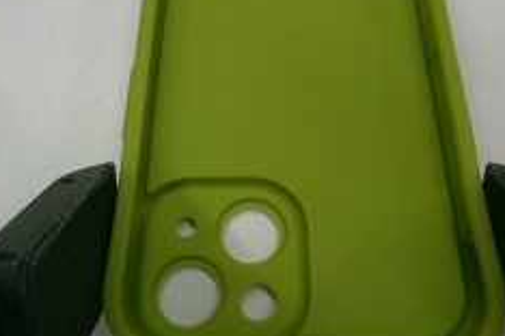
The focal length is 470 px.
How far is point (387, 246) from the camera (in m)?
0.088
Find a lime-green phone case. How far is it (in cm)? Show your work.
Position in the image: (298, 117)
Edges: (126, 138), (471, 138)
Span in the image = 471 - 126 = 345 px
Actual span ≈ 6.7 cm
Distance = focal length · actual span / span in the image = 470 · 6.7 / 345 = 9.1 cm
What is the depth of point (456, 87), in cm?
9.6
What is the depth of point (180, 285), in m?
0.086
